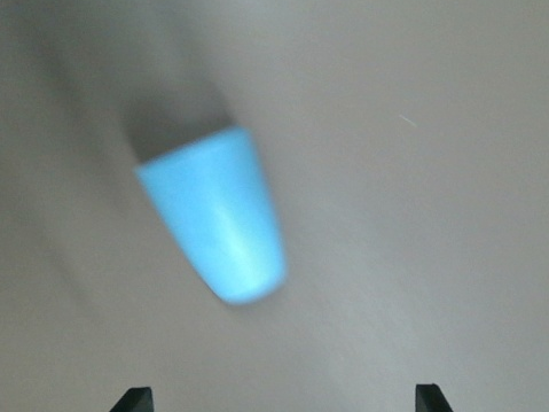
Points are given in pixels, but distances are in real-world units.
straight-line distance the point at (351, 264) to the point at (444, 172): 106 millimetres
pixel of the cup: (217, 214)
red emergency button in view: no
